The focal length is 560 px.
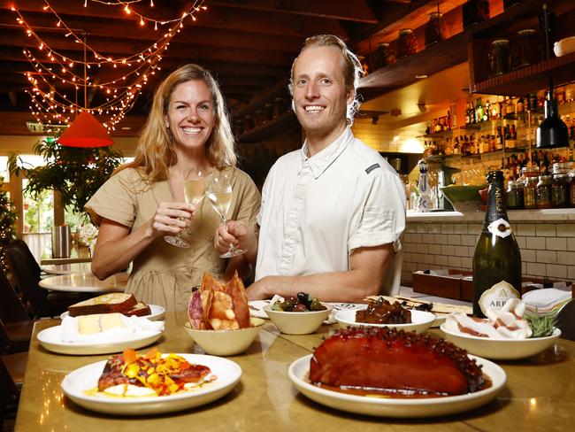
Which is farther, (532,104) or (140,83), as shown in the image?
(140,83)

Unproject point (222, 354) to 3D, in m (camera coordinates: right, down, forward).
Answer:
(-0.12, 0.25, 1.01)

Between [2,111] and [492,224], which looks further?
[2,111]

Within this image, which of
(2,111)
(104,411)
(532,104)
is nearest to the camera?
(104,411)

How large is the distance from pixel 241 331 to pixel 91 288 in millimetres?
2408

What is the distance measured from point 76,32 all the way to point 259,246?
485 centimetres

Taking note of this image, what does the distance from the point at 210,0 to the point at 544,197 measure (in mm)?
3246

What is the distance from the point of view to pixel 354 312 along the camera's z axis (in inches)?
48.2

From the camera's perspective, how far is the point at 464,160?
710cm

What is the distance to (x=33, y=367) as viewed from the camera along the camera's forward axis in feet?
3.26

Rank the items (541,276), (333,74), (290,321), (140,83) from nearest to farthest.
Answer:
(290,321), (333,74), (541,276), (140,83)

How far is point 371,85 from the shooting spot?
566cm

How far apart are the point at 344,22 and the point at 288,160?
462 centimetres

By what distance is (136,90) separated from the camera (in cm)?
868

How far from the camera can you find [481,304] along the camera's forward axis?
1254 mm

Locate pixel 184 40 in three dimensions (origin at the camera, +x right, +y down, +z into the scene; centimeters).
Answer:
(-114, -195, 625)

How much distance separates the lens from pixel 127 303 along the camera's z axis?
1.38 metres

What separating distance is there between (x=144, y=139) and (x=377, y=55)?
3.98 meters

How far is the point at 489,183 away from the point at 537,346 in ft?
1.80

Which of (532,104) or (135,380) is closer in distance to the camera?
(135,380)

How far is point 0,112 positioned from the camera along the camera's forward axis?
32.3 ft

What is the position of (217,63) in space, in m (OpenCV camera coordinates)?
(-0.93, -2.03, 7.46)

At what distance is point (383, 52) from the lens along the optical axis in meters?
5.54
